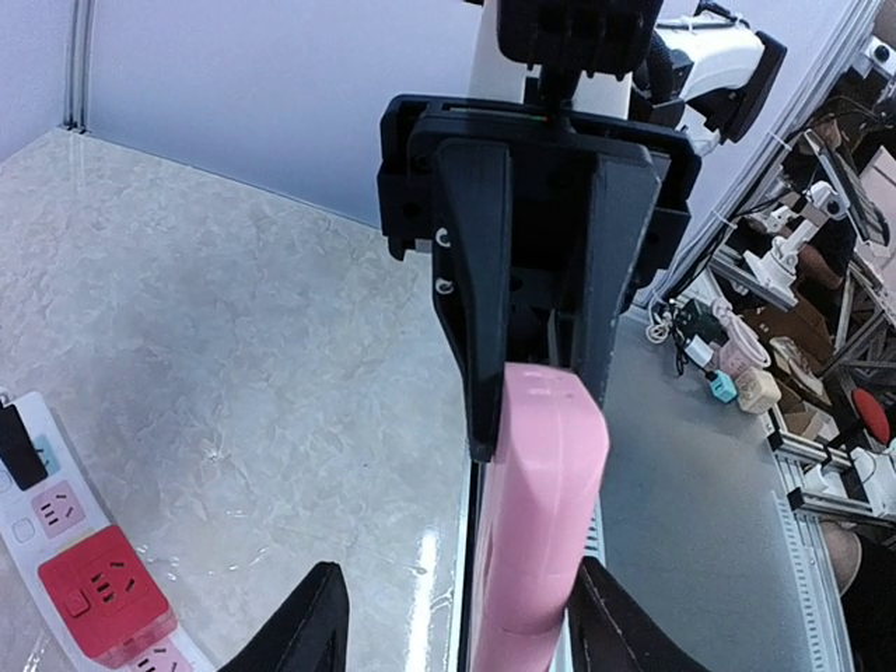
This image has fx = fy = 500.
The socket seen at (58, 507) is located 12in from the end effector's fingertips.
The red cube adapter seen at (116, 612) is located 9in from the end effector's fingertips.
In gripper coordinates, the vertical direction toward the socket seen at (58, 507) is down.
